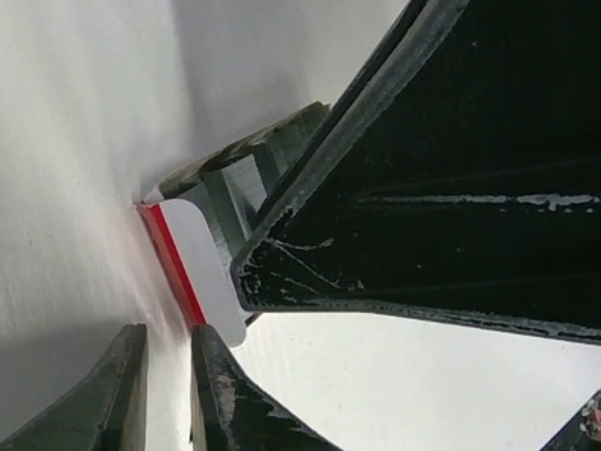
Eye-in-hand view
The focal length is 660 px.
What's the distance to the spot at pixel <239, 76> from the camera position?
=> Approx. 18.0 cm
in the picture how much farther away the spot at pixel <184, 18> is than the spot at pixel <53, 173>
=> Approx. 3.2 cm
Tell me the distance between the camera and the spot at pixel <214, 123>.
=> Approx. 17.2 cm
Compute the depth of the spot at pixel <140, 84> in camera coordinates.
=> Approx. 15.5 cm
